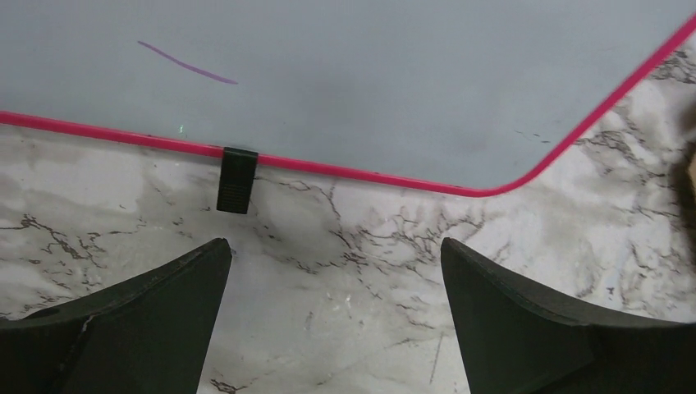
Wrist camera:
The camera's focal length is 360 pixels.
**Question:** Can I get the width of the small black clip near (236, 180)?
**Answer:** 14 mm.

